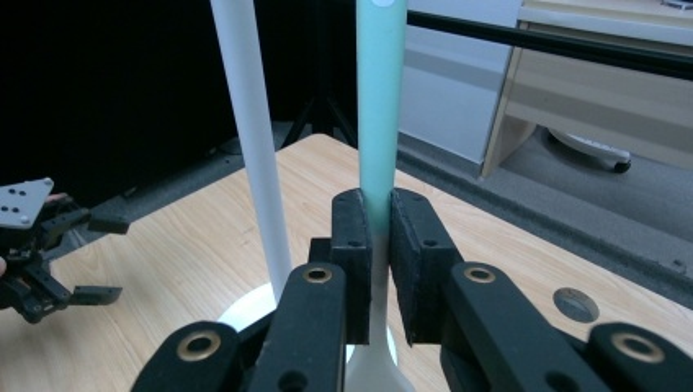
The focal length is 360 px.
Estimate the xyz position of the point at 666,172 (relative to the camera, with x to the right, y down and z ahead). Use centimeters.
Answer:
(143.7, -10.5, 158.2)

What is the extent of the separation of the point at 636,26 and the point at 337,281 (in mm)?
1339

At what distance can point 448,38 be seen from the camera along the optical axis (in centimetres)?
139.4

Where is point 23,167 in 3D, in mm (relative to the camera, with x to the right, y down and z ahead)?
(-1097, -96, 1201)

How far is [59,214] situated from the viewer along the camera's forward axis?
15.32 inches

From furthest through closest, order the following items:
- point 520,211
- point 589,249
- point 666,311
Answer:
point 520,211 > point 589,249 > point 666,311

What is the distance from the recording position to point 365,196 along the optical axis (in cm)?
9.9

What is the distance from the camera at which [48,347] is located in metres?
0.397

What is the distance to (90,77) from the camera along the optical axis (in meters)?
1.243

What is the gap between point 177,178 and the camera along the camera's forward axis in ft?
5.551

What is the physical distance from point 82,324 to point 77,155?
3.822 feet

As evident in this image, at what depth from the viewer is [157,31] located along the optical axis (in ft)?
4.433

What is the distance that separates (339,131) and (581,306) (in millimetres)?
1479

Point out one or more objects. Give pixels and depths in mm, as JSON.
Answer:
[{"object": "stand pole", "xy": [252, 147], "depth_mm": 199}, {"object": "spatula handle", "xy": [380, 98], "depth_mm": 84}]

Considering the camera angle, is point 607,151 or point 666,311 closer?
point 666,311

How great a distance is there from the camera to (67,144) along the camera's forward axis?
4.169 ft

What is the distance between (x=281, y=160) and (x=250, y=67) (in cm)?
51.6

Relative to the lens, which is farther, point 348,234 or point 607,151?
point 607,151
